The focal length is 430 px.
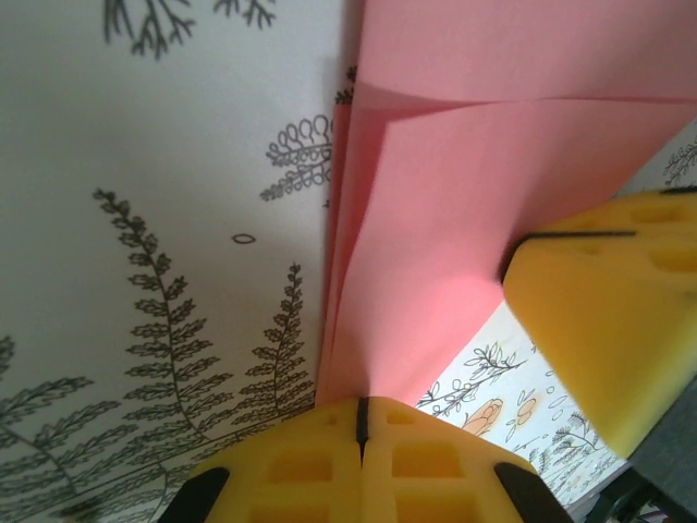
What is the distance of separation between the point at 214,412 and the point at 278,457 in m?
0.01

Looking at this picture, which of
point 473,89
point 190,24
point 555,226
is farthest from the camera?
point 555,226

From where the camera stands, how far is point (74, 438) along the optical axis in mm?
61

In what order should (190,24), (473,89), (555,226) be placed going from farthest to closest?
(555,226) > (473,89) > (190,24)

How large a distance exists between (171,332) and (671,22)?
0.11m

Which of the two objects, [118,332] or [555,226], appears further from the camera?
[555,226]

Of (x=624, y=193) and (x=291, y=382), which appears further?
(x=624, y=193)

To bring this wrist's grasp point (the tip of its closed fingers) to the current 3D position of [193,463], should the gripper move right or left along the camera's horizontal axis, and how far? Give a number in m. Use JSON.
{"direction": "left", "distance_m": 0.030}

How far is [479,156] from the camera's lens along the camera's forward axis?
7.5 cm

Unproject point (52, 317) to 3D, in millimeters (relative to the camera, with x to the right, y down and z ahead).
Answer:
(-37, 7, 51)

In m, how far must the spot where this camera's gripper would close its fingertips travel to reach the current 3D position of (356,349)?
0.02

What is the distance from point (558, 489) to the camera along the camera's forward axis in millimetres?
232

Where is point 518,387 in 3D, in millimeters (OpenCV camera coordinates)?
(53, 40, 135)

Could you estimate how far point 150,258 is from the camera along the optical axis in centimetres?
5.4

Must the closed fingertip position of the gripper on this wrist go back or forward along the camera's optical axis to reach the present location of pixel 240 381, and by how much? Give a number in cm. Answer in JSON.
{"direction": "back", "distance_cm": 2.1}

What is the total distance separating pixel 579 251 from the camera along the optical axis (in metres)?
0.08

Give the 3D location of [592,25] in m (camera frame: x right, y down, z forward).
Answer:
(0.043, -0.042, 0.074)

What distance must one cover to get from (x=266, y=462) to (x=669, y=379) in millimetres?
65

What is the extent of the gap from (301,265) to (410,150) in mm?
25

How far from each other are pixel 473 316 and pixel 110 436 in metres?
0.08

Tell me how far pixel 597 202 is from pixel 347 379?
7.3cm

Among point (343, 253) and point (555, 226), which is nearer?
point (343, 253)

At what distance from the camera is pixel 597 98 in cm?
8.5

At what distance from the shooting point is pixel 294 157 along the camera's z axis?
2.28 inches

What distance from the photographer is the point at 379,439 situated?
0.07 m

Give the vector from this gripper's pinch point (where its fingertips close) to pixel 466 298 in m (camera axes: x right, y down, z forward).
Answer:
(0.024, -0.026, 0.000)

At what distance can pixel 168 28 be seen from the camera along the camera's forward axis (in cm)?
4.4
